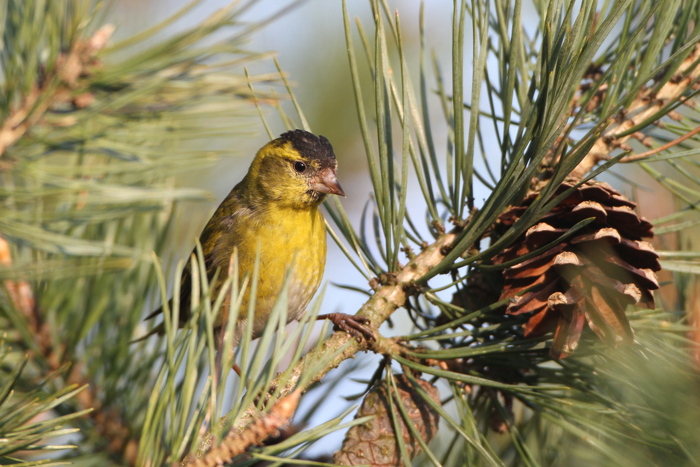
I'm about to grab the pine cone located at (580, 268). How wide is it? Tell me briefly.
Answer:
Close to 50 millimetres.
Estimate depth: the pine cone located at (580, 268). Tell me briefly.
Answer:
260 millimetres, roughly.
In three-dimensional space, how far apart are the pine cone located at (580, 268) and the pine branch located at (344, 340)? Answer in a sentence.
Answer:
My estimate is 81 millimetres.
